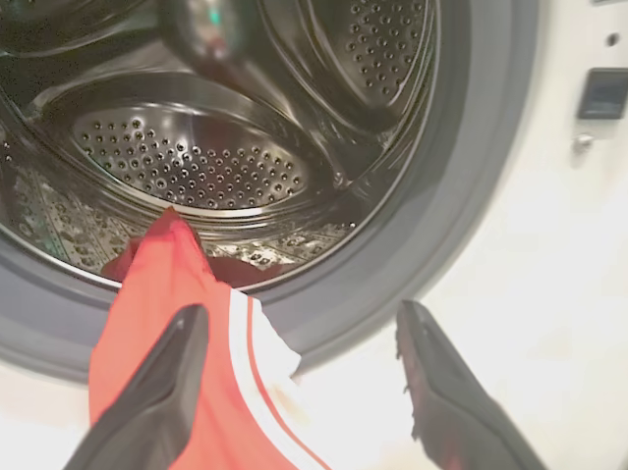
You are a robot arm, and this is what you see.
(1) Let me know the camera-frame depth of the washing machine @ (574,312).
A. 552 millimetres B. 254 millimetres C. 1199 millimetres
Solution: B
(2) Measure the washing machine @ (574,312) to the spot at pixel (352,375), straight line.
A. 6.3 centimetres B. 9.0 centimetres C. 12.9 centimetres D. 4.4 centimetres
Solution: C
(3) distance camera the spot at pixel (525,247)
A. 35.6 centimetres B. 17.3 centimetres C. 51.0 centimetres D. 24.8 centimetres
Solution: D
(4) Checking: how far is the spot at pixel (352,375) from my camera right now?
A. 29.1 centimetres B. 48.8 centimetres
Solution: A
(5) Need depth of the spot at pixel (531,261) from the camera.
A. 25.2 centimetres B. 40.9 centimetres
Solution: A
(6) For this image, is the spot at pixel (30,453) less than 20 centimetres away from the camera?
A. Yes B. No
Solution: B
